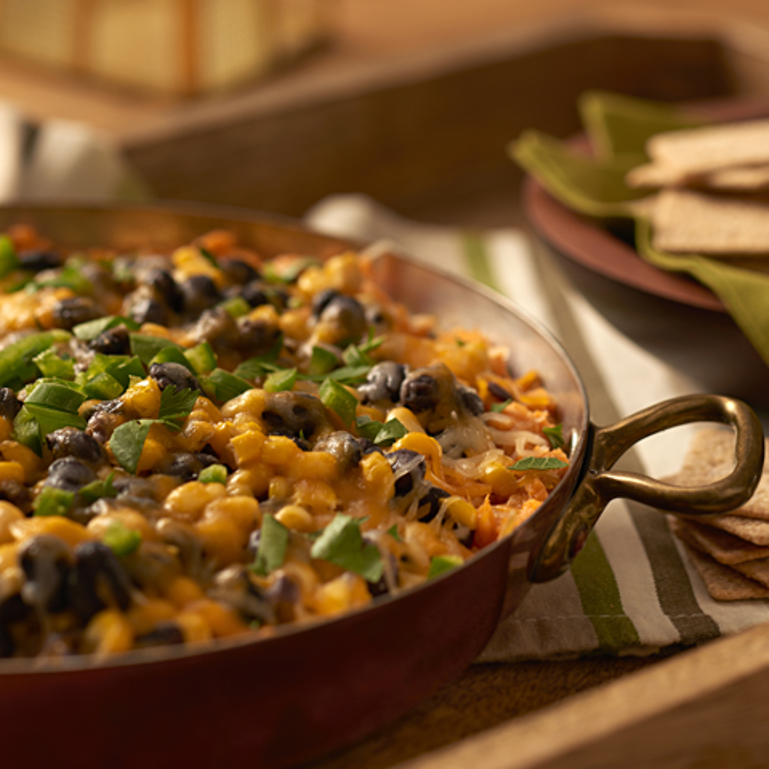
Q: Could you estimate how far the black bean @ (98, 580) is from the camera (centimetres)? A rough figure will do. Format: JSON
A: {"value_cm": 23}
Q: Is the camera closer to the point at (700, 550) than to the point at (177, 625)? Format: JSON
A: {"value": false}
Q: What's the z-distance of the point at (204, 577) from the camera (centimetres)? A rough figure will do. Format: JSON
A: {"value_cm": 25}
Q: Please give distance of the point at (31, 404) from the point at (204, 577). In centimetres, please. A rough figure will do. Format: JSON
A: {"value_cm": 6}
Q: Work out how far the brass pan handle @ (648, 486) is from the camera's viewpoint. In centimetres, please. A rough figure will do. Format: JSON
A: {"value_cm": 27}
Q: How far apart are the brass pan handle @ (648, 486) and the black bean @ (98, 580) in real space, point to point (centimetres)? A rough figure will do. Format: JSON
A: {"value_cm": 10}
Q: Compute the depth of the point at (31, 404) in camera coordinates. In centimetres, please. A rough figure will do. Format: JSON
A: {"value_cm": 28}
